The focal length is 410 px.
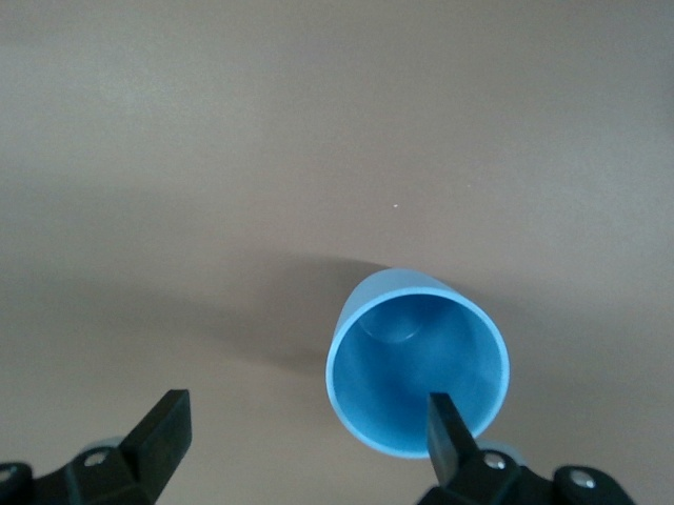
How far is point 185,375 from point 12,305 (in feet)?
0.427

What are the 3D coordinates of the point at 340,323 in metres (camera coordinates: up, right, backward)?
(-0.033, 0.000, -0.192)

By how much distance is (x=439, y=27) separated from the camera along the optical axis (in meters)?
0.249

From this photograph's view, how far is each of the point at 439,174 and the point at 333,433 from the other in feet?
0.647

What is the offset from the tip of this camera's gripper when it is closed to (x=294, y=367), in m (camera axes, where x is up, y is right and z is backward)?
(-0.020, -0.021, -0.122)

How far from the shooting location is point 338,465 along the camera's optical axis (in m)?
0.298

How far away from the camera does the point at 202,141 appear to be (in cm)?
26.2

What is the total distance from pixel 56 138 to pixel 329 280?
0.201 meters

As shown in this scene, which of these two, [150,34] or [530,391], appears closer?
[150,34]

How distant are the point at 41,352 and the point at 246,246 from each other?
6.67 inches

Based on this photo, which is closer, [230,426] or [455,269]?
[455,269]

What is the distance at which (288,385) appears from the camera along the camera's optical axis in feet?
0.946

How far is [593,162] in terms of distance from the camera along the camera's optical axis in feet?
0.852

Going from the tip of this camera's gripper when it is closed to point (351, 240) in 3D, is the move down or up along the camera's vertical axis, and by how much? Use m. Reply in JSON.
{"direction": "up", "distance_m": 0.069}

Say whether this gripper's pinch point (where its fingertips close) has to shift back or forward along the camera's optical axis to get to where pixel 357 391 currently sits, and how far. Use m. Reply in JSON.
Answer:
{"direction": "forward", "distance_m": 0.048}

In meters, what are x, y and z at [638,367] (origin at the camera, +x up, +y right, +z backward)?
(-0.079, 0.208, -0.281)

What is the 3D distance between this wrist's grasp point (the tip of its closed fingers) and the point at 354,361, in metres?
0.077

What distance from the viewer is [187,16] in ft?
0.820

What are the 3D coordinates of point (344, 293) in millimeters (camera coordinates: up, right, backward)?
(-26, 4, -276)

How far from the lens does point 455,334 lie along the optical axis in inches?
9.25

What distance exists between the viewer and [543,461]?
294 mm

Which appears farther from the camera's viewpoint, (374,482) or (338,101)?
(374,482)

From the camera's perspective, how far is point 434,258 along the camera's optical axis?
0.272m

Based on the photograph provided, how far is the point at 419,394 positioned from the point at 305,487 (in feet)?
0.464

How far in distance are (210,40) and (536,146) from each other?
0.217 m
